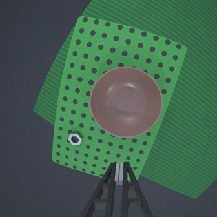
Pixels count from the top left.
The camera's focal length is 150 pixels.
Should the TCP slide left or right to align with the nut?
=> left
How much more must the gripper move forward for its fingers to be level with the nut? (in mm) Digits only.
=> 305
